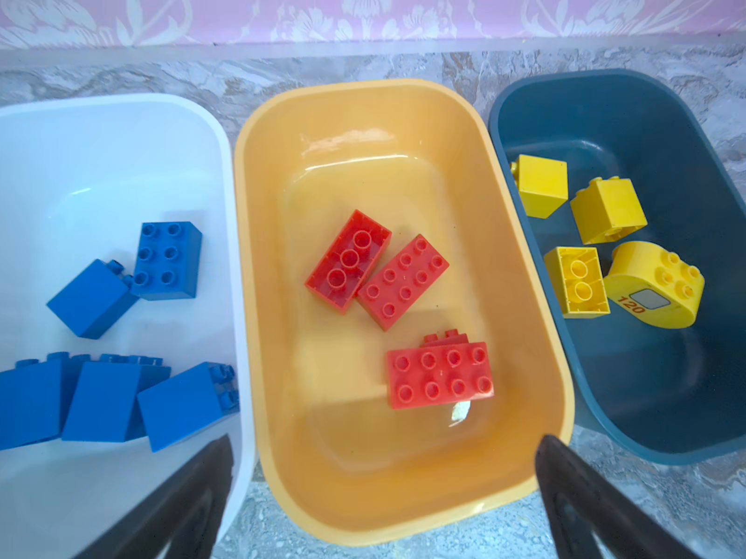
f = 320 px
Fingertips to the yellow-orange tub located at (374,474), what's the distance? Straight-line range from the fingertips to the yellow-orange tub located at (374,474): 0.122m.
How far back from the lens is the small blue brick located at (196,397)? The camera's distance to the small blue brick located at (196,397) comes out to 0.178m.
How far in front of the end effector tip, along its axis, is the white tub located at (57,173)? Along where the gripper points, the separation between its tips and the white tub located at (57,173) is 0.166m.
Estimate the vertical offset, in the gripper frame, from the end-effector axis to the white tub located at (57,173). The TCP, moving up or down in the end effector's frame to center on the white tub located at (57,173), needs to go 0.048m up.
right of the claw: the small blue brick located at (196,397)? nope
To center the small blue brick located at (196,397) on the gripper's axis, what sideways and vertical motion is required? To center the small blue brick located at (196,397) on the tool axis, the gripper moves 0.105m to the left and 0.051m down.
